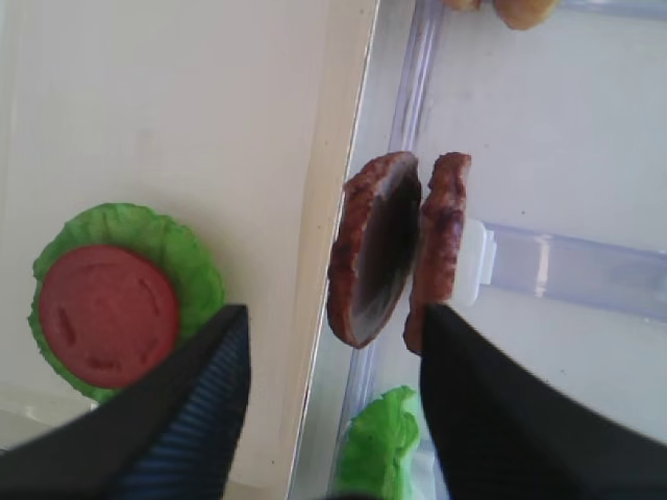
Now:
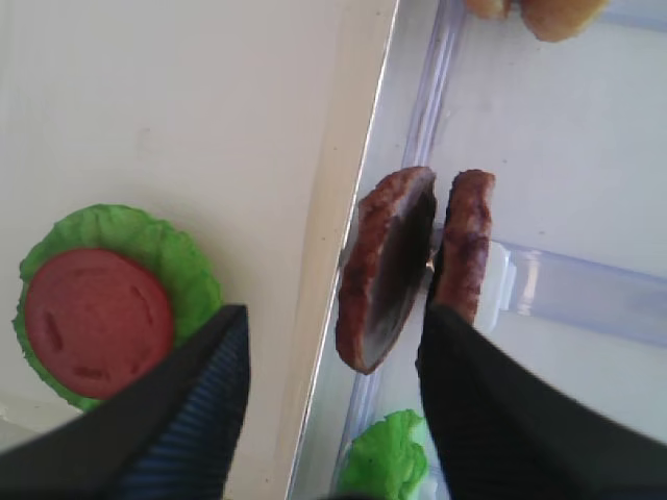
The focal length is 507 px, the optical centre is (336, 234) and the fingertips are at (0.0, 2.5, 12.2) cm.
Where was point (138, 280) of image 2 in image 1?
[144, 273]
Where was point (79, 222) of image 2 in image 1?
[88, 221]
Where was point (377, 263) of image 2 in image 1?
[362, 239]
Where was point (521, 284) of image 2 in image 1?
[505, 263]
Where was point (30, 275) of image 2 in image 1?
[43, 273]
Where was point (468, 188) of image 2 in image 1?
[445, 168]
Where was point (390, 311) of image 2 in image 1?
[380, 291]
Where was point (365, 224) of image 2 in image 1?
[349, 204]
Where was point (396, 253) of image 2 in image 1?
[381, 232]
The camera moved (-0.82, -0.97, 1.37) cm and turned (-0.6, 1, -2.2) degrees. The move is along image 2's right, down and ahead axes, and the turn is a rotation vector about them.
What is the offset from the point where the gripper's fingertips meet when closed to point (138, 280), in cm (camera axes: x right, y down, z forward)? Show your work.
In image 1: (144, 273)
Lens distortion: small
Without the rotation = (144, 273) rotated by (0.6, -1, 2.2) degrees = (133, 260)
Shift in y = 260 - 280 = -20 px
Pixels from centre = 260 - 234 = 26 px
Depth = (focal length * move down - pixels from centre * move ahead) / shift = (507 * (-0.97) - 26 * 1.37) / (-20) = (-491.79 - 35.62) / (-20) = -527.41 / (-20) = 26.4 cm
Right of the camera = (x - centre x) * depth / focal length = (138 - 336) * 26.4 / 507 = -10.3 cm
Down from the camera = (y - centre y) * depth / focal length = (280 - 234) * 26.4 / 507 = 2.4 cm
Offset = (right, down, depth) - fingertips = (-10.3, 2.4, 26.4) - (0.0, 2.5, 12.2) = (-10.3, -0.1, 14.2) cm
Would closing now pinch that exact spot? no
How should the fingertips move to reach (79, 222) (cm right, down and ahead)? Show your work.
In image 1: (88, 221)
Lens distortion: small
Without the rotation = (88, 221) rotated by (0.6, -1, 2.2) degrees = (78, 206)
Shift in y = 206 - 222 = -16 px
Pixels from centre = 206 - 234 = -28 px
Depth = (focal length * move down - pixels from centre * move ahead) / shift = (507 * (-0.97) - (-28) * 1.37) / (-16) = (-491.79 - (-38.36)) / (-16) = -453.43 / (-16) = 28.3 cm
Right of the camera ~ -14.2 cm
Down from the camera ~ -0.6 cm
Offset = (right, down, depth) - fingertips = (-14.2, -0.6, 28.3) - (0.0, 2.5, 12.2) = (-14.2, -3.1, 16.1) cm
Would closing now pinch that exact spot? no
